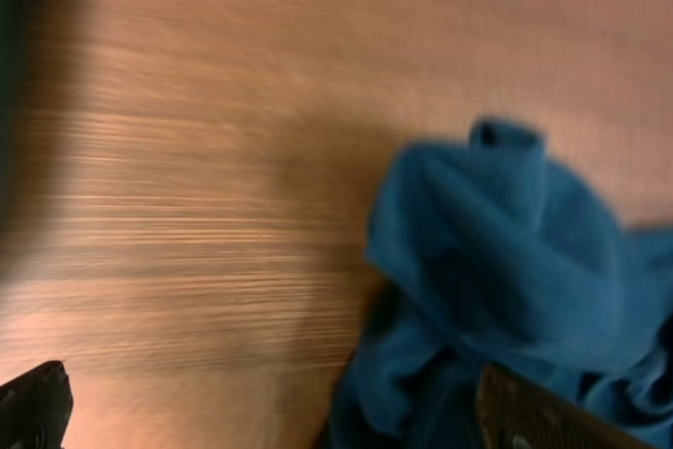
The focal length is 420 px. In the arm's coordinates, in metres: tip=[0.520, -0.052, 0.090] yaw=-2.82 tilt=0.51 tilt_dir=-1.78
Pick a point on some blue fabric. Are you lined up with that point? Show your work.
Blue fabric: pixel (539, 291)
Spot straight below the gripper: (214, 303)
Offset right in the image ≈ 0.112 m
Offset up in the image ≈ 0.011 m
Image right, in the arm's axes = (cos(yaw), sin(yaw)) = (cos(-2.82), sin(-2.82)) = (-0.949, -0.316)
Image up, in the arm's axes = (-sin(yaw), cos(yaw)) = (0.316, -0.949)
Move = offset right × image right + offset up × image up = 0.112 × (-0.949, -0.316) + 0.011 × (0.316, -0.949) = (-0.103, -0.046) m
Target = tip + move = (0.520, -0.052) + (-0.103, -0.046) = (0.417, -0.098) m
Length of the move = √((-0.103)² + (-0.046)²) = 0.113 m
Lined up (within 0.02 m)? 0.113 ≥ 0.02, so no
